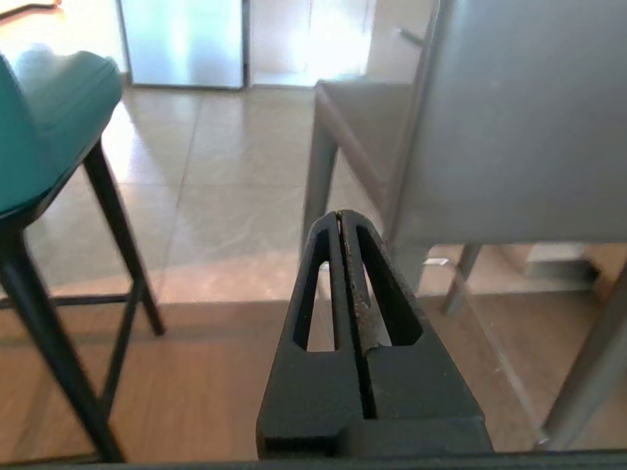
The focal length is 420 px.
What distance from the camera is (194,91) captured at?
235.7 cm

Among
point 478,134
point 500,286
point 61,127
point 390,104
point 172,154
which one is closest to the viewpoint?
point 478,134

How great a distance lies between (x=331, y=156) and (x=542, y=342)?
731mm

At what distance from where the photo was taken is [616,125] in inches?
14.02

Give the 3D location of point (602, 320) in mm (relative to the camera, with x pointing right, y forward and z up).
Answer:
(391, 568, -116)

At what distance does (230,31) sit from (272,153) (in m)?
0.903

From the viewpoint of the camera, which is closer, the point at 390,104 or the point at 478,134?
the point at 478,134

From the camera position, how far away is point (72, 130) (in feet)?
1.410

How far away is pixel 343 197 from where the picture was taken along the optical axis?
153.5cm

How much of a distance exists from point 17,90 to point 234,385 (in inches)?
27.10

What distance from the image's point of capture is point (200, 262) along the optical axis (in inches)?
46.10

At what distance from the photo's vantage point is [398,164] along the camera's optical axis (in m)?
0.370

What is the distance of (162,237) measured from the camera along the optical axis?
1248mm

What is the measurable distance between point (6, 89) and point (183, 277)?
83.8 cm

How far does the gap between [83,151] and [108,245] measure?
795 millimetres

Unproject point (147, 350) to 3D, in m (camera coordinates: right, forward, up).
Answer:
(-0.368, 0.916, -0.255)

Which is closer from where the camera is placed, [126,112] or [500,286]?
[500,286]

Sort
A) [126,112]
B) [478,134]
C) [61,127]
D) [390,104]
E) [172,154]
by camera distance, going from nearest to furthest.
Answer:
[478,134]
[61,127]
[390,104]
[172,154]
[126,112]

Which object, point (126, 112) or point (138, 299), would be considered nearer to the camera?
point (138, 299)

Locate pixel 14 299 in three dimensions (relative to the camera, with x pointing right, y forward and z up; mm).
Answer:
(-311, 426, -67)

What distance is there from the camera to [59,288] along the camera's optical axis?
1.041m

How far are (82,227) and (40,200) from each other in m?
0.958

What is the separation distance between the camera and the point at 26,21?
3.244 m
